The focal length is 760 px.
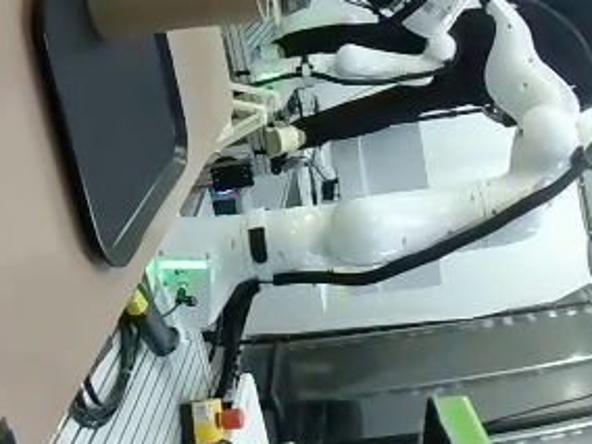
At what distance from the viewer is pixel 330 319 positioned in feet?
12.161

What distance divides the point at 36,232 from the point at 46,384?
108 mm

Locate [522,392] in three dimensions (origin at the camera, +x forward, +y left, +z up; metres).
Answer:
(3.427, -1.074, -0.812)

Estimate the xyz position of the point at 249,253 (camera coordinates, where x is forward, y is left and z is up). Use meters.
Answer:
(1.140, 0.070, -0.048)

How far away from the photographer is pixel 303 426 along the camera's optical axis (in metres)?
3.207

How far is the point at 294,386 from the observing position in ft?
11.333

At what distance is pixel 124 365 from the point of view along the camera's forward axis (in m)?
1.022

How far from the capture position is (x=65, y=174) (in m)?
0.579

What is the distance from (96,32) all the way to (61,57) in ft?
0.330

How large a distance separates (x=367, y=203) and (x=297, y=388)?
2.461 meters

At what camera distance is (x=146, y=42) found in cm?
85.2

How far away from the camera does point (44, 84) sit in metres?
0.558

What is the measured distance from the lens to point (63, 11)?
0.597m

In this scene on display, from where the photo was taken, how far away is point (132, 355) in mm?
1059

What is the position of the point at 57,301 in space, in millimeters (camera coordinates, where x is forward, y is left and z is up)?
(535, 174, -60)
